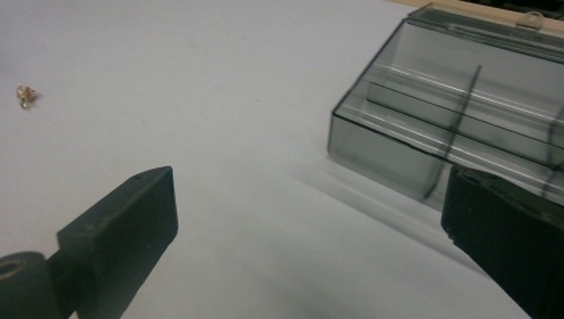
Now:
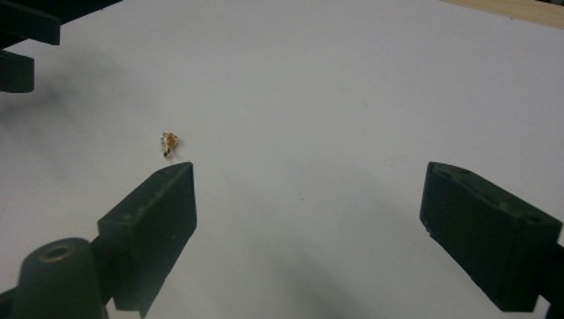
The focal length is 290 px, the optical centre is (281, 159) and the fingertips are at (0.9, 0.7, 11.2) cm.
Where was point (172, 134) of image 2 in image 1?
[29, 88]
